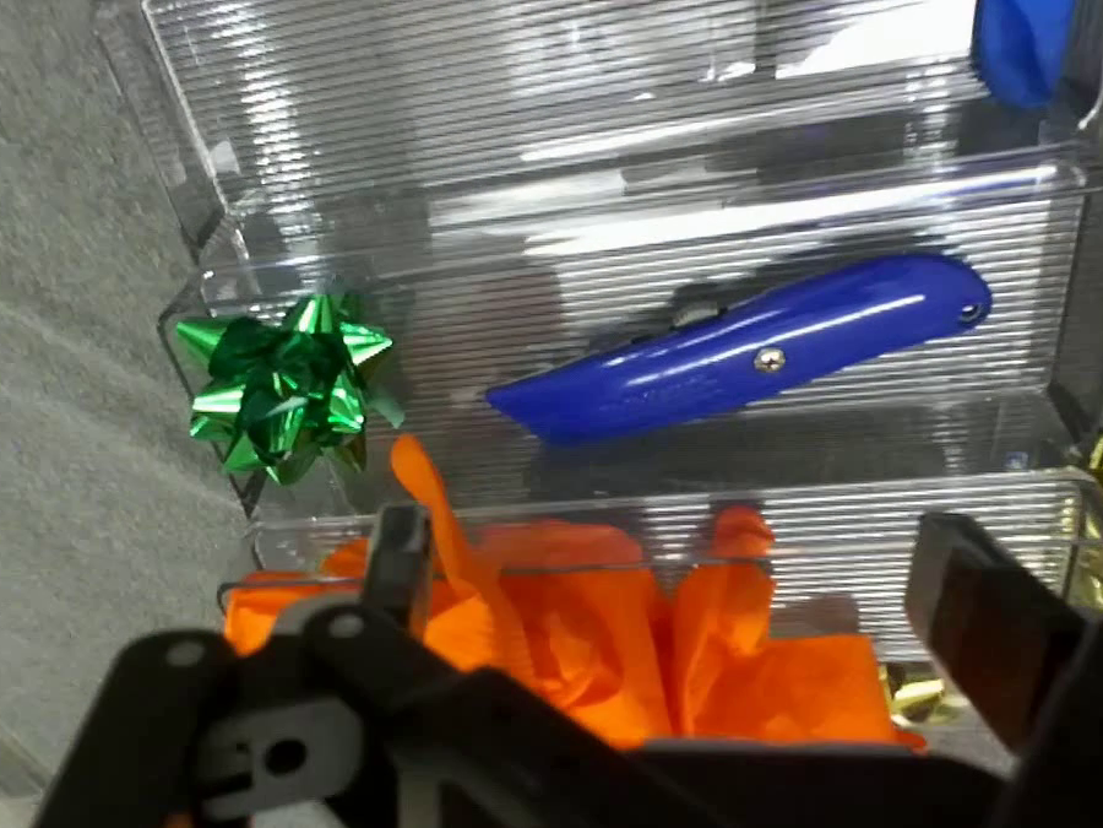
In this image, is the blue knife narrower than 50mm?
Yes.
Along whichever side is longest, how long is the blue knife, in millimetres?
Approximately 130mm.
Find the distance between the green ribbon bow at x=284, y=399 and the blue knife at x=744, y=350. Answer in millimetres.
The distance is about 134mm.
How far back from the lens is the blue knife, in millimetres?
The camera is 248mm from the blue knife.
